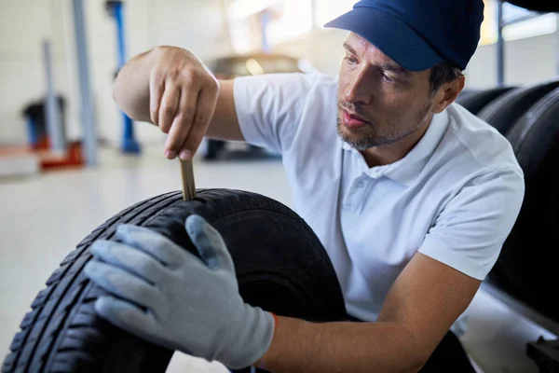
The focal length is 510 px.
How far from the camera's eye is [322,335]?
757 millimetres

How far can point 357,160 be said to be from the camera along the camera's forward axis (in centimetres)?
112

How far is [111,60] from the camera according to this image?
8523 millimetres

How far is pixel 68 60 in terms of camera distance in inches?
320

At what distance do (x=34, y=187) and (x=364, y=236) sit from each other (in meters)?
3.67

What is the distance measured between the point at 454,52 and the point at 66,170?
15.1ft

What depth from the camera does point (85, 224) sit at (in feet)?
9.34

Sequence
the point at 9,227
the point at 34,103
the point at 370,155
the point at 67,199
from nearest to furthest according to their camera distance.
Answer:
the point at 370,155, the point at 9,227, the point at 67,199, the point at 34,103

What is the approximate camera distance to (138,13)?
8.73 meters

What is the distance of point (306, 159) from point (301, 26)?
23.1 feet

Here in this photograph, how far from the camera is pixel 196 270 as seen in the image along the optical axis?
633 mm

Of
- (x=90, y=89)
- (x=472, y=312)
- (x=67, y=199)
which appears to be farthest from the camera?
(x=90, y=89)

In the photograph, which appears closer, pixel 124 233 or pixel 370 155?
pixel 124 233

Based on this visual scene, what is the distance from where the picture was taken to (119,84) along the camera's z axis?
45.2 inches

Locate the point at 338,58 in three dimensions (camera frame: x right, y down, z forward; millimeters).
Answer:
(866, -1875, 7402)

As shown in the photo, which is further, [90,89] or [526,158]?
[90,89]

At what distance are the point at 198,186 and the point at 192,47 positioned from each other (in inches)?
250

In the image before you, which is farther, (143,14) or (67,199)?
(143,14)

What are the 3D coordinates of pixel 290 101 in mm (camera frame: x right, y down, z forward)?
(25, -202, 1198)

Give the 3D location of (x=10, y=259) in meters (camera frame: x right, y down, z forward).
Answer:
(-1.21, 0.33, 2.27)

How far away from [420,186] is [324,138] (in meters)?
0.25

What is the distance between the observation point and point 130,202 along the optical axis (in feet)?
10.8

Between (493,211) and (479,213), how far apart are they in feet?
0.09
